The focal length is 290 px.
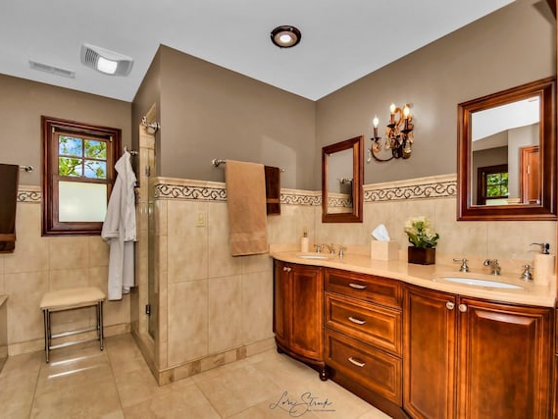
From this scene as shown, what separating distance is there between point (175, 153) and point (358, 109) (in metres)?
1.61

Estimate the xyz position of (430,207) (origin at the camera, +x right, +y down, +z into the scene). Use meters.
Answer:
(1.07, -0.01, 2.04)

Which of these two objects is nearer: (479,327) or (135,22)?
(479,327)

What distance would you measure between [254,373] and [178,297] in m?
0.83

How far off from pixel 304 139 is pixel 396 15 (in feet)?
4.51

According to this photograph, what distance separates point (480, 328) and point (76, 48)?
311cm

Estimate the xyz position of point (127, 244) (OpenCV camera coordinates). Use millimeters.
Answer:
(-1403, 329, 2783)

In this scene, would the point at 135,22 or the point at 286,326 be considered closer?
the point at 135,22

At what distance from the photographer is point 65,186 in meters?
2.91

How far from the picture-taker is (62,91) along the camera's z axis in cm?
285

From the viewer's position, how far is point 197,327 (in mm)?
2290

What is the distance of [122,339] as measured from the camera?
9.69ft

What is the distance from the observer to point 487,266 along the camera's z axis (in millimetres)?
1713

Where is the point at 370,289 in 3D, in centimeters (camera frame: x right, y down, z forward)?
(57, 50, 180)

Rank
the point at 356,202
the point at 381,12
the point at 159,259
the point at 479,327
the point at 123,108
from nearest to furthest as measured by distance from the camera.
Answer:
1. the point at 479,327
2. the point at 381,12
3. the point at 159,259
4. the point at 356,202
5. the point at 123,108

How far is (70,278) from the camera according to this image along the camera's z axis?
9.36 ft

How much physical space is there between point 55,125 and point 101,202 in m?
0.81

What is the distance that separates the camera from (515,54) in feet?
5.45

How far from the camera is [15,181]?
102 inches

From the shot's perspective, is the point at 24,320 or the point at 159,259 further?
the point at 24,320

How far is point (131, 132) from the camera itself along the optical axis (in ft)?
10.4

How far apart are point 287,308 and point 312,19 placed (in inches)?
83.6

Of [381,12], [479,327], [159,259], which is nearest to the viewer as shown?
[479,327]
